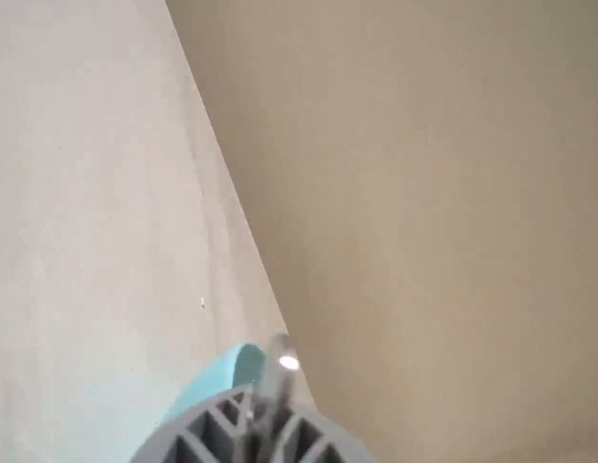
closer: pixel (231, 226) or pixel (315, 248)	Pixel (231, 226).
depth margin pixel (586, 416) over pixel (414, 319)	170 mm.
pixel (309, 268) depth (from camera)	1031 mm.
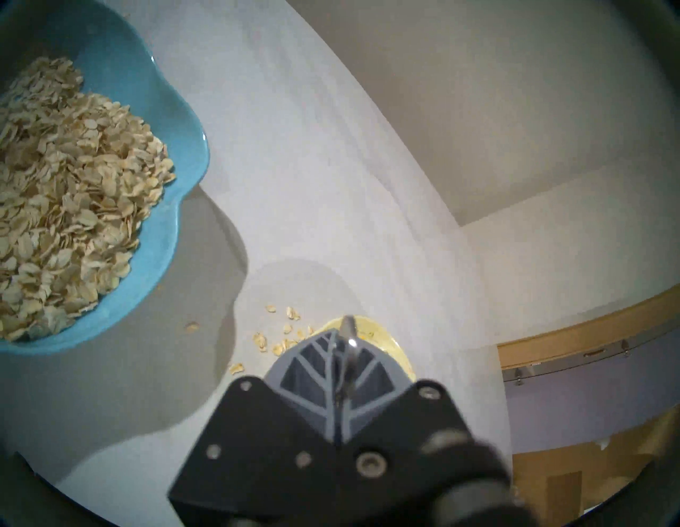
closer: pixel (122, 127) or pixel (437, 403)	Pixel (437, 403).
depth margin pixel (488, 286) over pixel (229, 242)	822 mm.
pixel (317, 214) depth (from camera)	282 mm.
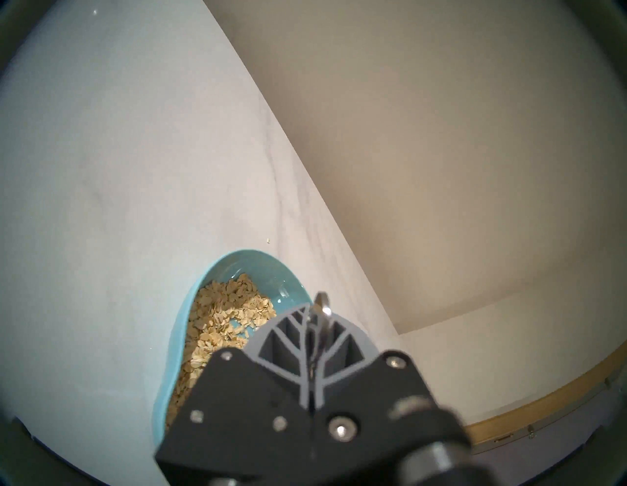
closer: pixel (419, 118) or pixel (363, 17)	Pixel (363, 17).
depth margin pixel (491, 249) over pixel (180, 272)	829 mm.
pixel (493, 299) depth (from camera)	1197 mm.
